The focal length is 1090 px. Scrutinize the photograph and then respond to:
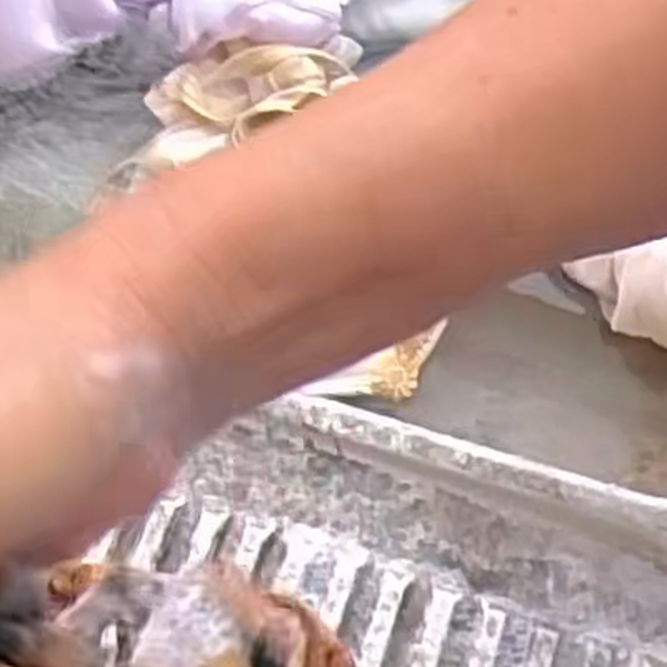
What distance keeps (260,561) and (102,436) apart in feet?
0.838

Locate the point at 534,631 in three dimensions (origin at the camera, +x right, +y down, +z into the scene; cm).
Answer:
(7.1, 10.5, 39.4)

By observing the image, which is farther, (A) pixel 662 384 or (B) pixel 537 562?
(A) pixel 662 384

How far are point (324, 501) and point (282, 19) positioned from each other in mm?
288

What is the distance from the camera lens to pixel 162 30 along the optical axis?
1.968 feet

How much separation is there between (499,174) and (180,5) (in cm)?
41.1

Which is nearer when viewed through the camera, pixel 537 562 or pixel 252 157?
pixel 252 157

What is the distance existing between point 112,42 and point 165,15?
34 mm

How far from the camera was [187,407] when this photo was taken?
209 mm

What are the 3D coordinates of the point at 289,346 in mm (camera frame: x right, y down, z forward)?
(-9, 2, 221)

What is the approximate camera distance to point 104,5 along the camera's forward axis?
60.7 centimetres

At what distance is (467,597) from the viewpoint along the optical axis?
1.322 feet

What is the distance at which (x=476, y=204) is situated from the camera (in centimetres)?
22.7

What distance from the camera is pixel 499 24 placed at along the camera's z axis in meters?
0.240

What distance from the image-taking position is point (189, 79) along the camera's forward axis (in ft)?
1.959

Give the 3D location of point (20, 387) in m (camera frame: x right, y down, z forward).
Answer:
(-0.047, 0.008, 0.168)

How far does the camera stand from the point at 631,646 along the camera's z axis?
388mm

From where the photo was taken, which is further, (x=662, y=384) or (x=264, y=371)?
(x=662, y=384)

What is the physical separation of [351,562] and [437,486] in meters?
0.043

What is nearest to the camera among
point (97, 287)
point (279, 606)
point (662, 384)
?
point (97, 287)

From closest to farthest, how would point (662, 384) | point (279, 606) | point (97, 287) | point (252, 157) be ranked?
point (97, 287) < point (252, 157) < point (279, 606) < point (662, 384)

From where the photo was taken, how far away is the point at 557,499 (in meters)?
0.404
